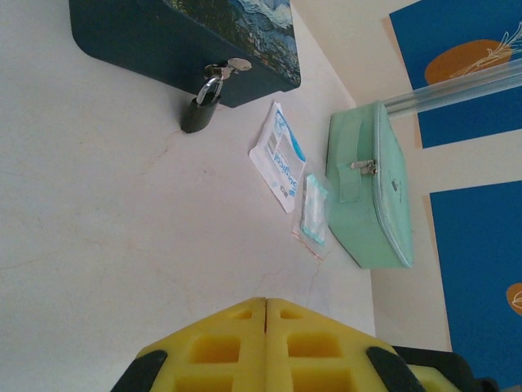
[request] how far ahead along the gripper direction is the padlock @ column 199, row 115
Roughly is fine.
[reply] 18 centimeters
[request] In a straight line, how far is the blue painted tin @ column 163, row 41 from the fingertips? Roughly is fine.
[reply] 17 centimeters
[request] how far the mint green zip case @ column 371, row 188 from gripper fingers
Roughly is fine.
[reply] 40 centimeters
